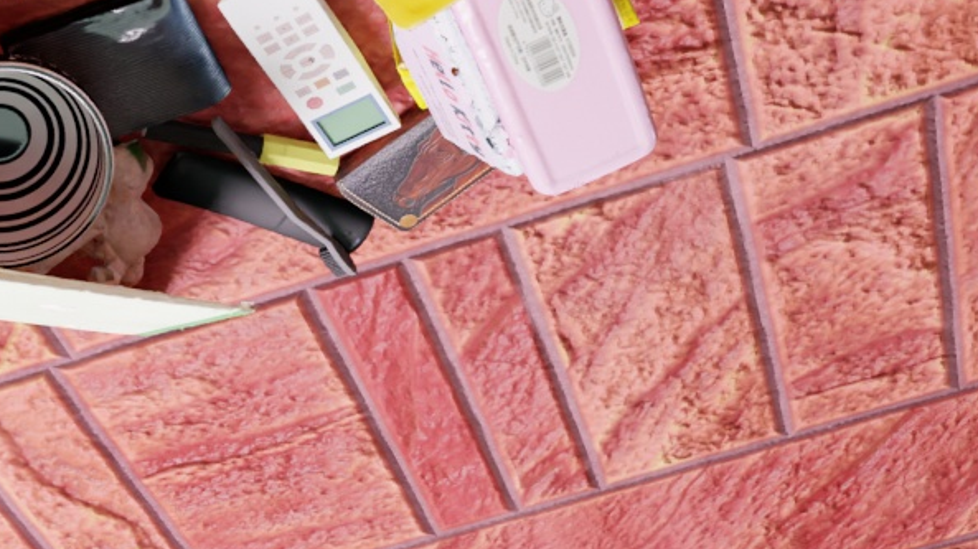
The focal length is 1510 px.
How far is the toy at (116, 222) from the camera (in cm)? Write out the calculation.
Edge pixels: (138, 141), (38, 273)
Physical size ≈ 10.2 cm
Size in pixels = √((138 - 38)² + (273 - 141)²) = 166 px
Depth = focal length · physical size / size in pixels = 1510 · 10.2 / 166 = 92.8 cm
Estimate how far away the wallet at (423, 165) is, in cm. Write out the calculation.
Edge pixels: (336, 186), (492, 170)
Physical size ≈ 9.9 cm
Size in pixels = √((492 - 336)² + (186 - 170)²) = 157 px
Depth = focal length · physical size / size in pixels = 1510 · 9.9 / 157 = 95.2 cm
